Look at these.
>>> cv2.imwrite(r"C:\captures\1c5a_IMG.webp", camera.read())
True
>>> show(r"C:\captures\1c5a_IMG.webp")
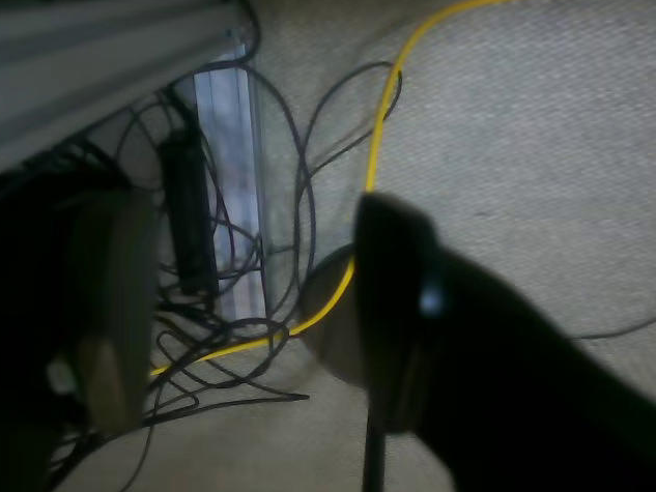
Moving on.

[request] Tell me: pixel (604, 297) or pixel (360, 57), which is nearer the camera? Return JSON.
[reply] {"estimate": "pixel (360, 57)"}
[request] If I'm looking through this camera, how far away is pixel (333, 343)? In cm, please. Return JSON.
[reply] {"estimate_cm": 74.5}
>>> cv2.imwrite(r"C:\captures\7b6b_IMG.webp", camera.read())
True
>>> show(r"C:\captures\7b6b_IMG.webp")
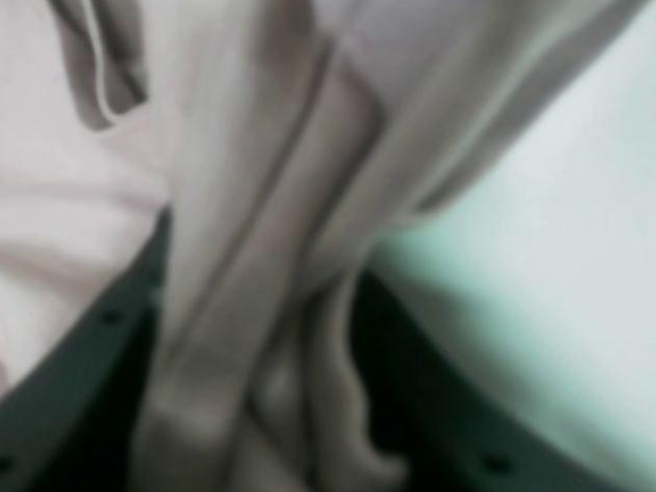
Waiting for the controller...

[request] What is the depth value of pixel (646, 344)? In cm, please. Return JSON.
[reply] {"estimate_cm": 11.7}
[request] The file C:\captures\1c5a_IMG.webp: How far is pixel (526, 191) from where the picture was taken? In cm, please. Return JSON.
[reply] {"estimate_cm": 63.3}
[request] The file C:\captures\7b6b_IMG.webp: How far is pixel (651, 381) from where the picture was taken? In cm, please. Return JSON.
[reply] {"estimate_cm": 11.7}
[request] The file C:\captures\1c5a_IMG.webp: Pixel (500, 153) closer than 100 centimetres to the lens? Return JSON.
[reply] {"estimate": true}
